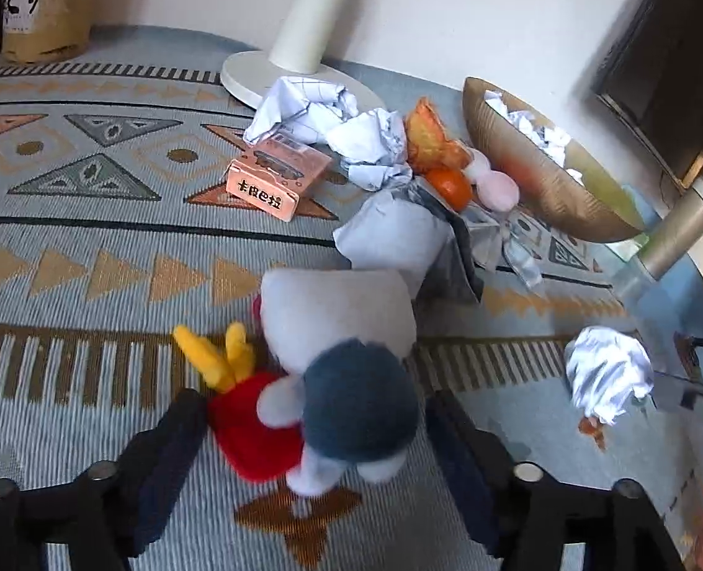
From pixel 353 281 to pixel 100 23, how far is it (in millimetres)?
407

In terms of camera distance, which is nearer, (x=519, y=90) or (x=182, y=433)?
(x=182, y=433)

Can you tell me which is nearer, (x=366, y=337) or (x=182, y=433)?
(x=182, y=433)

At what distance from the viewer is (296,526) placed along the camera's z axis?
10.6cm

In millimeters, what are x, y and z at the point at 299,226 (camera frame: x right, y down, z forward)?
(-27, -31, 200)

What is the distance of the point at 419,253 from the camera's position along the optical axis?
0.548 ft

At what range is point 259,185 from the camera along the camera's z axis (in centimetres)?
18.7

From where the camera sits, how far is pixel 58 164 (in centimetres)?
15.7

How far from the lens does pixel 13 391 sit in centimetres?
8.8

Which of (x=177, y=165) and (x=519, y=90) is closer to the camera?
(x=177, y=165)

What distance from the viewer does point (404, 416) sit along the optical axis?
4.07 inches

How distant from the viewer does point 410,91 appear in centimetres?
42.9

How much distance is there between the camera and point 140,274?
0.141 meters

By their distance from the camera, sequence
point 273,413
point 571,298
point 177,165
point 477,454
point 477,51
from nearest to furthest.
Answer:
point 477,454 → point 273,413 → point 177,165 → point 571,298 → point 477,51

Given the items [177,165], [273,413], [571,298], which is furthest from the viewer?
[571,298]

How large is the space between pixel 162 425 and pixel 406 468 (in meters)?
0.094

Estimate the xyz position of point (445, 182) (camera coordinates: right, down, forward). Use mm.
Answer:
(66, -71, 255)

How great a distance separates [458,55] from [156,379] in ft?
1.629

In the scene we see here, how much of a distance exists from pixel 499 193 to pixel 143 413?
0.307 meters

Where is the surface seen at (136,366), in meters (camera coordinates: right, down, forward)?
(-0.074, 0.028, 0.116)

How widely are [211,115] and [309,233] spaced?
0.130m

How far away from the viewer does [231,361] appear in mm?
127
